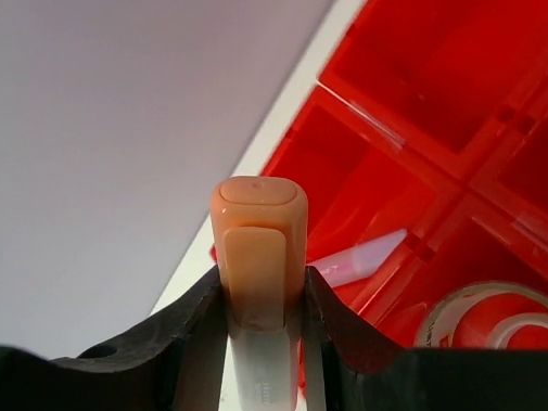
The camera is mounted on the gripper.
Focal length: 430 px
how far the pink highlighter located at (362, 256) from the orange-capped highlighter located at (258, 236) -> 8 in
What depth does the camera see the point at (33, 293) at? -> 15 in
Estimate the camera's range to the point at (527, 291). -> 8 in
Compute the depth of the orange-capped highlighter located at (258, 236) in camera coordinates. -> 4 in
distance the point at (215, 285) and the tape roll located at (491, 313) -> 7 in
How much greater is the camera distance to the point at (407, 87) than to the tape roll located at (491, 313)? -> 3 in
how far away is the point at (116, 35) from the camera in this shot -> 12 in
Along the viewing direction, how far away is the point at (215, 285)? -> 5 in
